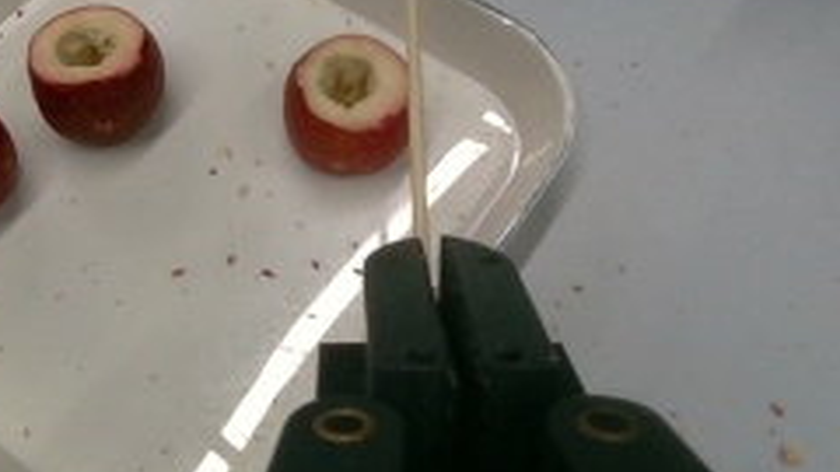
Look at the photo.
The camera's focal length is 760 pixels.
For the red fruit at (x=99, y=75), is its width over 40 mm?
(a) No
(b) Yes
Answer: (a) No
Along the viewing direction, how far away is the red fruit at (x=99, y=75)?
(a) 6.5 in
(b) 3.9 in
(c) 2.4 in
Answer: (a) 6.5 in
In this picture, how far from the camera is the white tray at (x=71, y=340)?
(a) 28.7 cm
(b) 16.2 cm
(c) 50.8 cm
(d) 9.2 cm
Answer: (b) 16.2 cm
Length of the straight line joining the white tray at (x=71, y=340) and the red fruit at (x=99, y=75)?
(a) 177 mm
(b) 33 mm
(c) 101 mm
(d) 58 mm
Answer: (d) 58 mm
